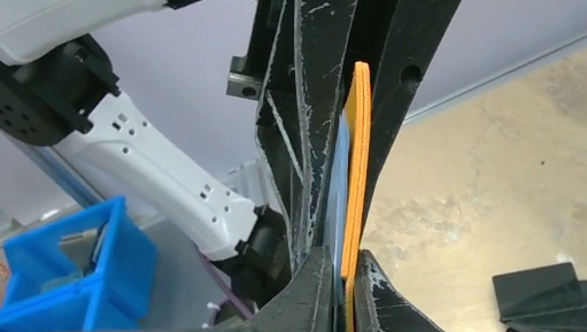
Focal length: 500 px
Pixel (402, 315) and pixel (400, 174): which of them is farther from the lens?
Pixel (400, 174)
Relative to pixel (447, 279), how far back does pixel (177, 277) sit? No need to be exact.
~0.19 m
Depth reading at pixel (59, 202)? No need to be exact.
~0.98 m
what depth is pixel (66, 228) at
No need to be exact.
~0.77 m
How much distance separates the camera from pixel (61, 232)? No need to be exact.
~0.78 m
